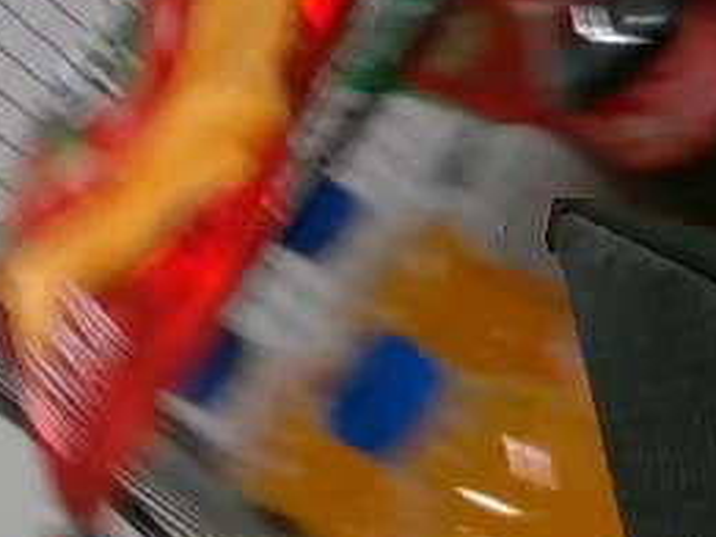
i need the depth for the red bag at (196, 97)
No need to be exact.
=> 20 centimetres.
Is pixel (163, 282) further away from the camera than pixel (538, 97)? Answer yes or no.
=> No.
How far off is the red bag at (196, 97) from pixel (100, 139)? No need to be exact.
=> 3 centimetres.
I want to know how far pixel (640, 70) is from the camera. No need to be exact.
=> 38 centimetres.
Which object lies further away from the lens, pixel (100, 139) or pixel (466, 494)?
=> Pixel (466, 494).
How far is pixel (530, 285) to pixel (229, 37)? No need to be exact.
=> 21 centimetres.
